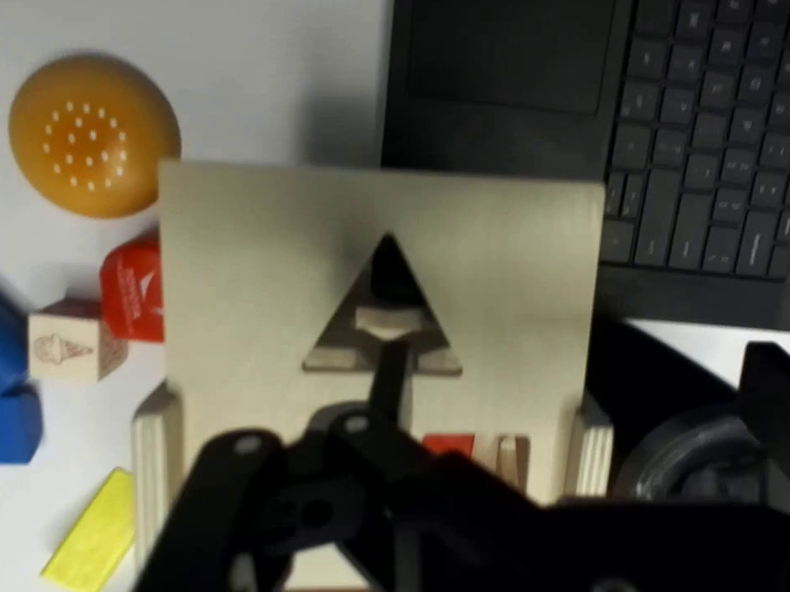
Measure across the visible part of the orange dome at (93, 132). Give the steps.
Actual size ≈ 6.9 cm
Opposite edges: (56, 203), (129, 65)
Size in the image = sqrt((129 - 56)^2 + (203 - 65)^2) = 156 px
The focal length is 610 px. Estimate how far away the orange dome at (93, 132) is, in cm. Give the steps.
Distance = focal length * actual size / size in the image = 610 * 6.9 / 156 = 27.0 cm
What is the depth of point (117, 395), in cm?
30.6
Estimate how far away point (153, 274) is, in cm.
25.1
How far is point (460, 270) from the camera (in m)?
0.174
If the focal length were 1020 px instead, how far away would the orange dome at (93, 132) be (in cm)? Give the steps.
Distance = focal length * actual size / size in the image = 1020 * 6.9 / 156 = 45.1 cm
